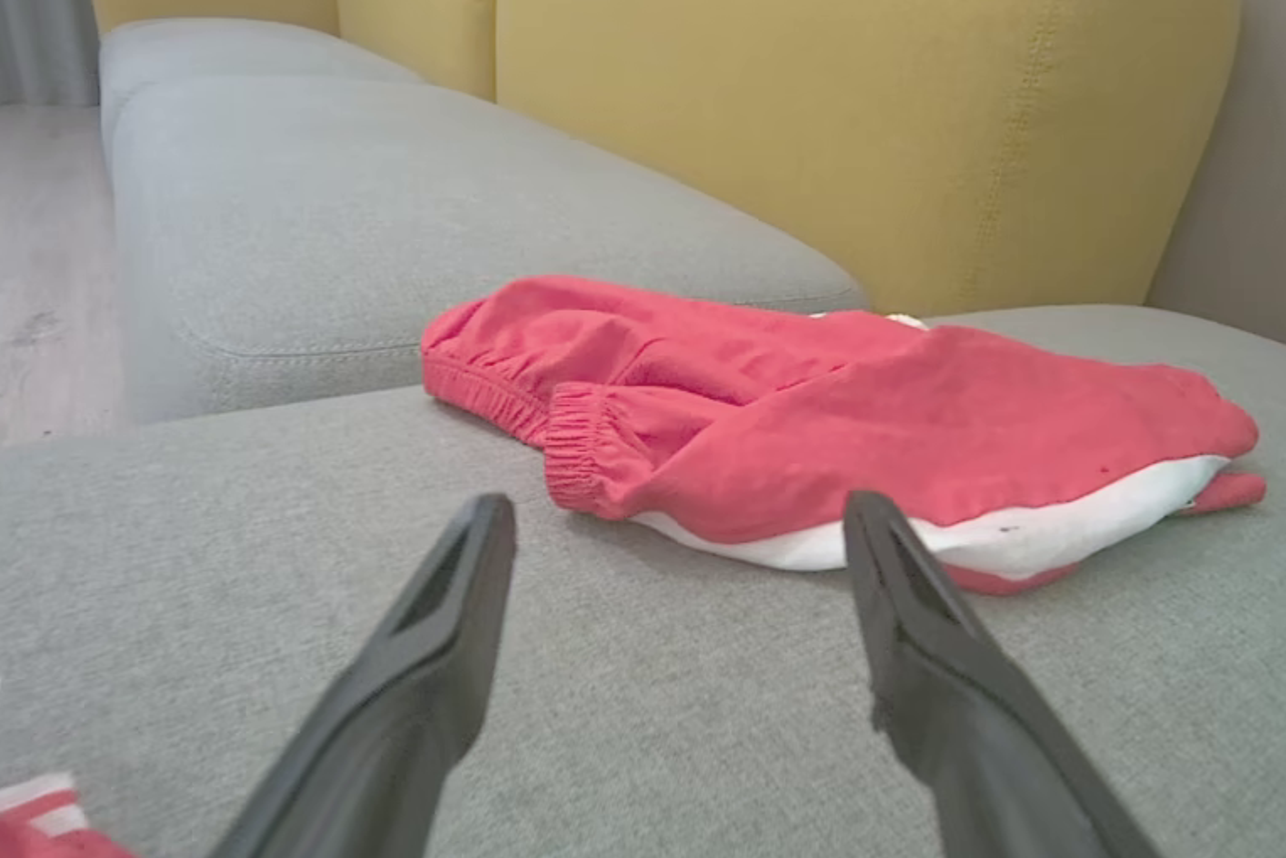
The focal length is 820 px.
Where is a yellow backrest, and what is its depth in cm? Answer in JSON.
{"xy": [905, 49], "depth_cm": 70.3}
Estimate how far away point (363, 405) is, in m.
0.335
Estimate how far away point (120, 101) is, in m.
1.309
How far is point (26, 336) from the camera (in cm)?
118.7
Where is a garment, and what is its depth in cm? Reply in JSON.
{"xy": [712, 417], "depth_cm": 26.5}
